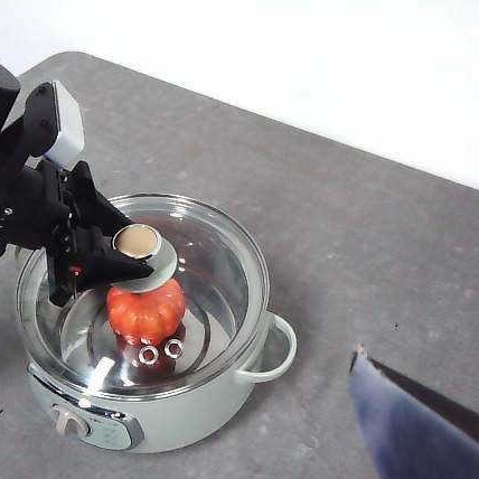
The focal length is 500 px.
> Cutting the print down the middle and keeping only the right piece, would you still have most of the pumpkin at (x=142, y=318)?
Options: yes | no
no
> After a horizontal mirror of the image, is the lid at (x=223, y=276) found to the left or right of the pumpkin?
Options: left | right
left
